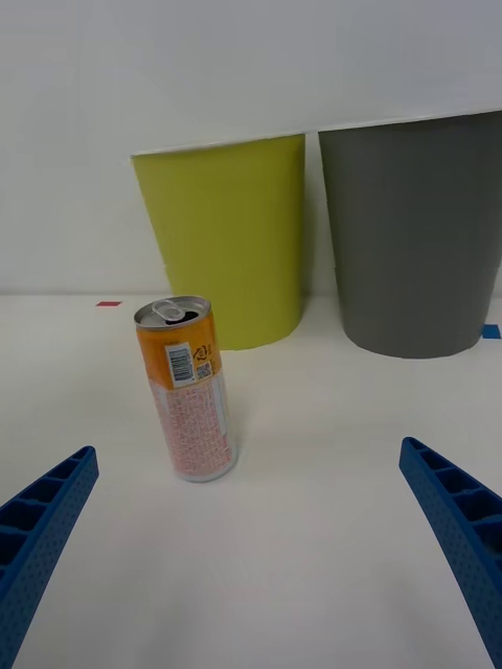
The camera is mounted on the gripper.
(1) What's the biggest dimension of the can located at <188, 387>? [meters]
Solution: 0.137 m
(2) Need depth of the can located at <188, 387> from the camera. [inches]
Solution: 10.6 in
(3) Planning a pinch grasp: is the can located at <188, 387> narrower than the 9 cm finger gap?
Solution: yes
